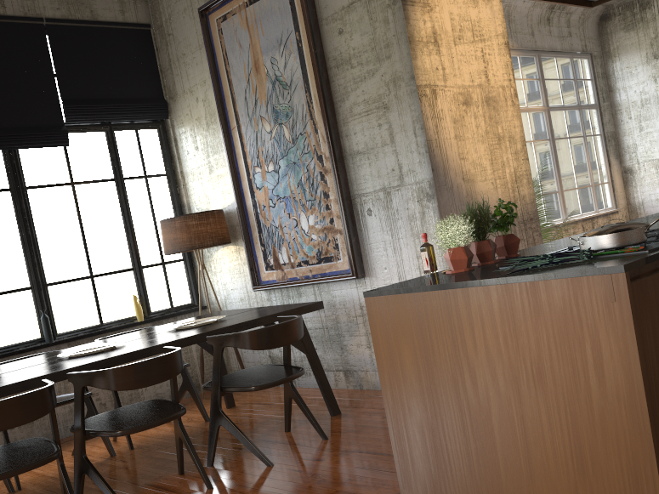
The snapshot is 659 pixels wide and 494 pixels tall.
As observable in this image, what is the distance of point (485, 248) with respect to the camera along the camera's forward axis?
147 inches

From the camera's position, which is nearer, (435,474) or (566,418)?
(566,418)

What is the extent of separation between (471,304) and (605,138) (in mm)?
14702

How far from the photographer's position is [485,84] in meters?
7.07

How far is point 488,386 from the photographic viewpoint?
3030 millimetres

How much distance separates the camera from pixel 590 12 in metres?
16.2

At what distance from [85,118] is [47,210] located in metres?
1.12

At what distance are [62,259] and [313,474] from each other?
14.3 feet

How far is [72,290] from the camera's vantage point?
808 centimetres

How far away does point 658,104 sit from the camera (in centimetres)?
1598

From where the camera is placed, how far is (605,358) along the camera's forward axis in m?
2.65

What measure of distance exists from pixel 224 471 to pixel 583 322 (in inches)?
137

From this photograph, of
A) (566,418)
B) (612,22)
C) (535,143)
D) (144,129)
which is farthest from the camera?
(612,22)

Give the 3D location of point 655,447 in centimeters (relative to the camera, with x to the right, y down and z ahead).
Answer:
(112, 69, 257)

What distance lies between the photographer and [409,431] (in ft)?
11.1

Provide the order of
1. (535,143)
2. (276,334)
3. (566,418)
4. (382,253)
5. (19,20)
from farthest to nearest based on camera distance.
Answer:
(535,143), (19,20), (382,253), (276,334), (566,418)

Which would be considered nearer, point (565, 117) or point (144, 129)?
point (144, 129)

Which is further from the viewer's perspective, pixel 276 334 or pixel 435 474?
pixel 276 334

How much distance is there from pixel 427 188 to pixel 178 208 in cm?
372

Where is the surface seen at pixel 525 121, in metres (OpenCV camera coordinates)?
(3.72, -2.38, 14.49)

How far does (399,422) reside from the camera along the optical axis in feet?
11.2

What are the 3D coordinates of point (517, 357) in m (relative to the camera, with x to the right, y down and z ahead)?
(0.73, 0.43, 2.91)

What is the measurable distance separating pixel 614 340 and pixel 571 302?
0.65 feet
